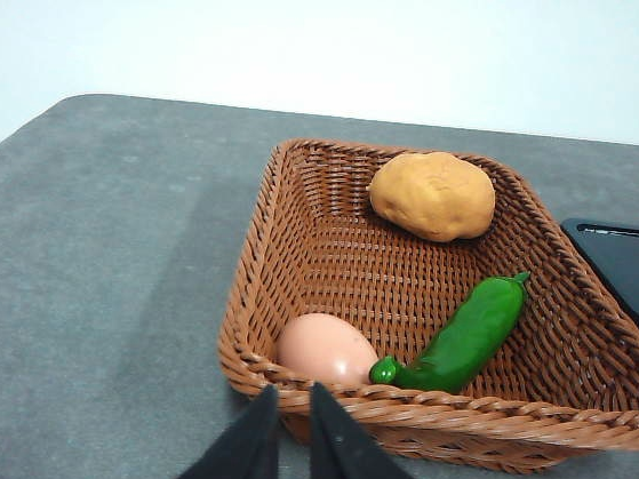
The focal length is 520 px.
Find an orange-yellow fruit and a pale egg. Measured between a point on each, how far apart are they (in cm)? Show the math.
Orange-yellow fruit: at (431, 196), depth ≈ 37.4 cm
Pale egg: at (325, 350), depth ≈ 24.2 cm
Offset in the image plane ≈ 12.5 cm
Depth offset = 37.4 - 24.2 = 13.2 cm
Distance = sqrt(offset in the image plane^2 + depth offset^2) = sqrt(12.5^2 + 13.2^2) = 18.2 cm
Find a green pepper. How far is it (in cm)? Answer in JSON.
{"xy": [464, 337], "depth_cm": 27.4}
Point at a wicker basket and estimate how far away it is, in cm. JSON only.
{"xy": [262, 245], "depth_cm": 28.9}
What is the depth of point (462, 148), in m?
0.649
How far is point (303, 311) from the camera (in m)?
0.324
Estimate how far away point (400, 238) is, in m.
0.414
